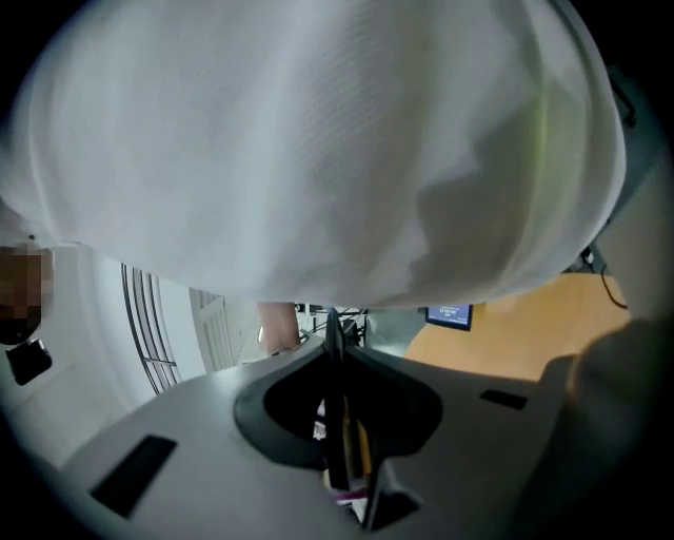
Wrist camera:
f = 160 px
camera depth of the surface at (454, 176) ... 5.0 centimeters
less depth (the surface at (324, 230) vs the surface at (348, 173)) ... the surface at (348, 173)
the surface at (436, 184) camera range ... 5.6 centimeters
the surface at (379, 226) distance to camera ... 8.5 centimeters
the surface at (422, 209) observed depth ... 6.9 centimeters
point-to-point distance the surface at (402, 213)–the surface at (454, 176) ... 2.9 centimeters
